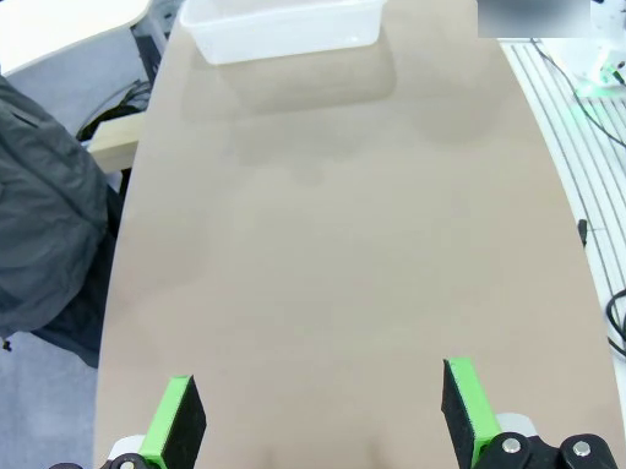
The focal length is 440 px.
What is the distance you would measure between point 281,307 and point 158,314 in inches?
5.91

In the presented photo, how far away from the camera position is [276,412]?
43.4 cm

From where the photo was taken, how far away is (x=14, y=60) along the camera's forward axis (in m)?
0.906

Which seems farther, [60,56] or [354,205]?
[60,56]

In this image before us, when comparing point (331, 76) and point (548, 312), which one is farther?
point (331, 76)

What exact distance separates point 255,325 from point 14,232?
35.5 centimetres

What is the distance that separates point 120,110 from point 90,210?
1.651m

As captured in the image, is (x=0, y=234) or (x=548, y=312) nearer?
(x=548, y=312)

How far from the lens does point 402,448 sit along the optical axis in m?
0.400

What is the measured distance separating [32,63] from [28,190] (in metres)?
0.597

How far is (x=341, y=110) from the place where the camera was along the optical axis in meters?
0.625

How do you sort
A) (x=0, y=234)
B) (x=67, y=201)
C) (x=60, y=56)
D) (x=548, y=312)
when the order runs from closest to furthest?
1. (x=548, y=312)
2. (x=0, y=234)
3. (x=67, y=201)
4. (x=60, y=56)

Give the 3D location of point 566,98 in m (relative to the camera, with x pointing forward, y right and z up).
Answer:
(0.768, 0.507, 0.279)

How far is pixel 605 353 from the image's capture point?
1.349ft

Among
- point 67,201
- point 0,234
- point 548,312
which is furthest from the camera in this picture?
point 67,201

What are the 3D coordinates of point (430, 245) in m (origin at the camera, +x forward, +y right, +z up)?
(0.505, 0.136, -0.012)

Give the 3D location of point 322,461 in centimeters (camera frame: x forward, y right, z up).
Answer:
(40.4, 0.9, -22.5)

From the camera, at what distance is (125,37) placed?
7.981ft

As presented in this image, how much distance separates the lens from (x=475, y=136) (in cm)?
57.5

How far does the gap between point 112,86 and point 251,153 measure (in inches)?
81.06

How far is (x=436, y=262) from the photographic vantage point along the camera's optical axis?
0.494 m

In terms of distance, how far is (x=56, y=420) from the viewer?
1.372 meters

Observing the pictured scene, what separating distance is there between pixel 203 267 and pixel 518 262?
0.374 m
